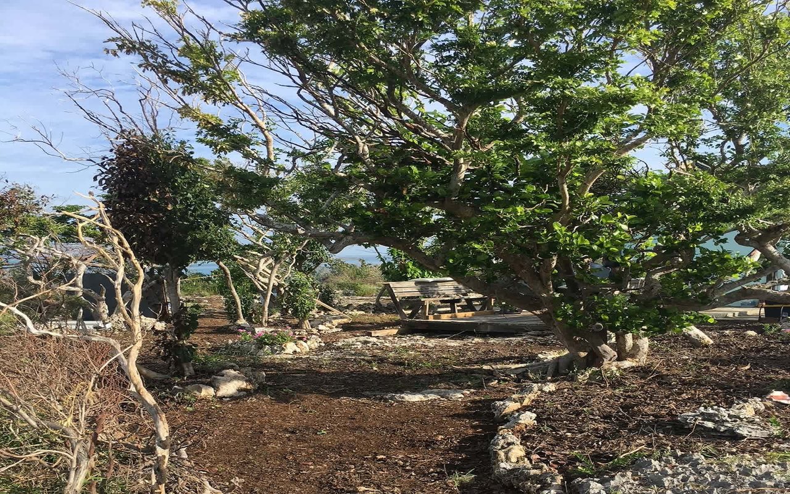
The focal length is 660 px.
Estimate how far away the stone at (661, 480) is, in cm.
361.7
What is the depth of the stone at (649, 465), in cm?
392.6
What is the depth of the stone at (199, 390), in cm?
728.5
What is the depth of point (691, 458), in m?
3.924
